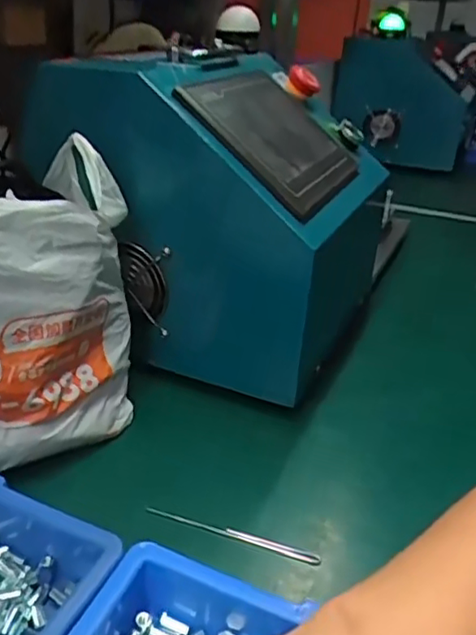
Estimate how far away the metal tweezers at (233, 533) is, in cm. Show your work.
Edge pixels: (146, 507), (321, 562)
Actual span parallel to the image plane ≈ 13.0 cm
Span in the image = √((321 − 146)² + (562 − 507)²) = 183 px
Focal length ≈ 620 px
Depth = focal length × actual span ÷ span in the image = 620 × 13.0 ÷ 183 = 44.0 cm
